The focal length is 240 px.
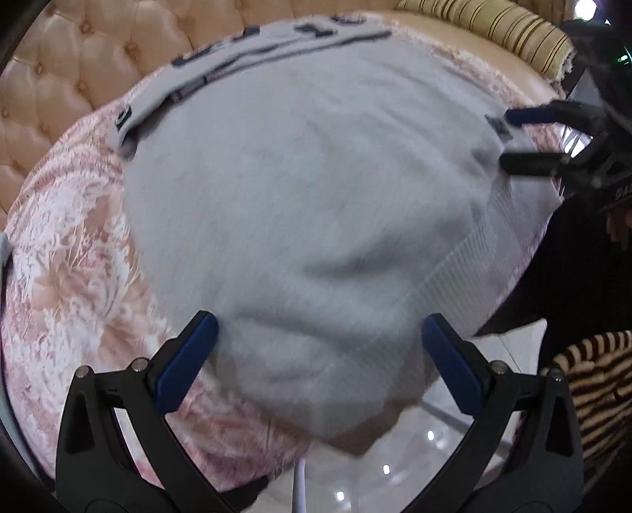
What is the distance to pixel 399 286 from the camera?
0.120 meters

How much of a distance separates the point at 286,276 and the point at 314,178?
58 mm

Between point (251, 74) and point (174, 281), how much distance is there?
0.631 ft

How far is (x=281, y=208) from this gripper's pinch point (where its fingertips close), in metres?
0.061

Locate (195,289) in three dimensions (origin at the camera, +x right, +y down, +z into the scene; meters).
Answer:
(-0.069, 0.022, 0.124)

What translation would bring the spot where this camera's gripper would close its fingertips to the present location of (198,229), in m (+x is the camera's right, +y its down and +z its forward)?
(-0.072, -0.047, 0.004)

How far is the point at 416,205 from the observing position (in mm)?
122

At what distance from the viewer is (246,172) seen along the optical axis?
14.1 cm

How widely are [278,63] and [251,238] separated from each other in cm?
18.3

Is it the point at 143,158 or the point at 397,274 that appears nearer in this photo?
the point at 397,274

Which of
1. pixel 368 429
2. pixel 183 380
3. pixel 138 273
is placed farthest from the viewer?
pixel 138 273

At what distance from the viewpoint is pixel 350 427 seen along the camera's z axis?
0.105 m

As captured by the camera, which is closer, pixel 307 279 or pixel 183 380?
pixel 183 380

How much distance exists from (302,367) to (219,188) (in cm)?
11.4

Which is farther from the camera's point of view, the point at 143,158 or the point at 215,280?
the point at 143,158

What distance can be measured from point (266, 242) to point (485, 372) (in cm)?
11.5

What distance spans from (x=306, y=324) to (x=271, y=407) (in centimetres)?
5.2

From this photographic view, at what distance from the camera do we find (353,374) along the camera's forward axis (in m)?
0.110

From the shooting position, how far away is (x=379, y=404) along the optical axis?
10.6 centimetres

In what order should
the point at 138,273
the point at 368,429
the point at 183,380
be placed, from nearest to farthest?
the point at 183,380, the point at 368,429, the point at 138,273

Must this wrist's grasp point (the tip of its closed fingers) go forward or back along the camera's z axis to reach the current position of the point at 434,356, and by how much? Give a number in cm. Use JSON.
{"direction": "back", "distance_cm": 3.7}

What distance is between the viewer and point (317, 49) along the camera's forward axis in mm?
191

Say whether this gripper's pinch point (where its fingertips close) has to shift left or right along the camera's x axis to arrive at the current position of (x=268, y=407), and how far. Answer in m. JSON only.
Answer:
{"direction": "left", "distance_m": 0.027}

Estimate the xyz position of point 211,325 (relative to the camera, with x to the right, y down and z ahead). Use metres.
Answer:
(-0.053, 0.038, 0.109)

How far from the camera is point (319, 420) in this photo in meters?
0.106

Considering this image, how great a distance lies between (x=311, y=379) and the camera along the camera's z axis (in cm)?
10.9

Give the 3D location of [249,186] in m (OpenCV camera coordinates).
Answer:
(-0.041, -0.037, 0.137)
